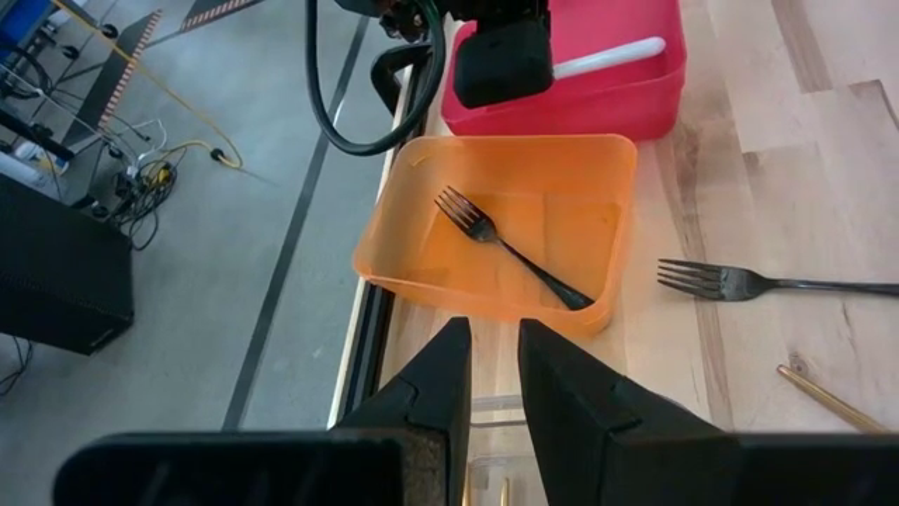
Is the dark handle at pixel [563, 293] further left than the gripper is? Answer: no
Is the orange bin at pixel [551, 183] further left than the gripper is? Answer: no
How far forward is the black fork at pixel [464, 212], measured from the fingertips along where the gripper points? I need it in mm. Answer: The black fork at pixel [464, 212]: 280 millimetres.
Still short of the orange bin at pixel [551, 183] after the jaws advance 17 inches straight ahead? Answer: no
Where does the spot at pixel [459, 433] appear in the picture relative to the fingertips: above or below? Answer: The spot at pixel [459, 433] appears below the fingertips in the picture.
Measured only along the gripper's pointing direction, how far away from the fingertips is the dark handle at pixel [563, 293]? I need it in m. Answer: 0.198 metres ahead.
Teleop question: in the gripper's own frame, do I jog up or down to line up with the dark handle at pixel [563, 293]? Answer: You'd move down.
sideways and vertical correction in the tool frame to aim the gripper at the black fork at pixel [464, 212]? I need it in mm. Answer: The gripper should go 2 millimetres left and 41 millimetres down.
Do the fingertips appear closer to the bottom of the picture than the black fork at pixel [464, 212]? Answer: Yes.
